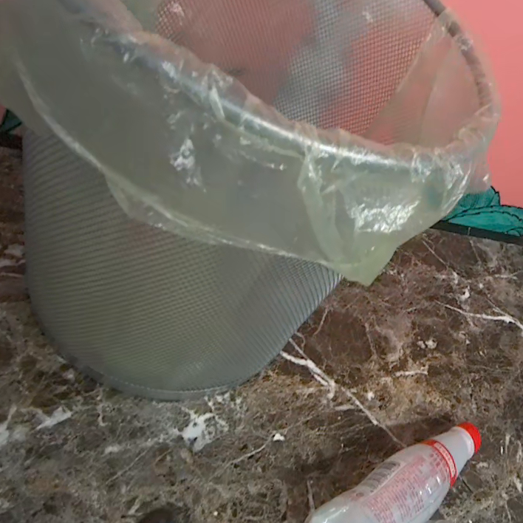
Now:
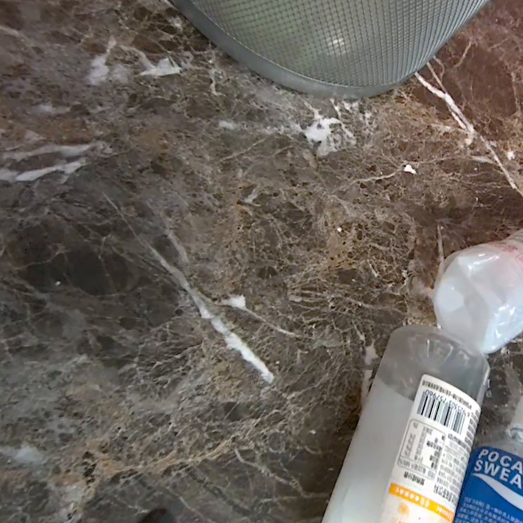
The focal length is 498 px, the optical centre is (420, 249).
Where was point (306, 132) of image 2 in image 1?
[183, 433]
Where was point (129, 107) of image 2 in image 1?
[26, 460]
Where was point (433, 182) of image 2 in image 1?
[301, 441]
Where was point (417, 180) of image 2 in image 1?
[286, 445]
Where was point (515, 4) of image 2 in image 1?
hidden
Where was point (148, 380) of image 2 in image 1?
out of view
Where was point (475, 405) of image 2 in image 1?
out of view
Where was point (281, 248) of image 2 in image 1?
out of view
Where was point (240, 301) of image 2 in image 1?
out of view
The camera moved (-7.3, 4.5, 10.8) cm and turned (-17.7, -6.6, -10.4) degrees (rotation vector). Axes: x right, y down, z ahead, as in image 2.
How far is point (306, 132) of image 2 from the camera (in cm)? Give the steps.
In image 1: (183, 433)
Lens distortion: small, but non-square pixels can throw off triangulation
Depth ~ 30.5 cm
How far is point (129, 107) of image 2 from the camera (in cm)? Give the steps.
In image 1: (26, 460)
Lens distortion: small, but non-square pixels can throw off triangulation
Depth ~ 25.3 cm
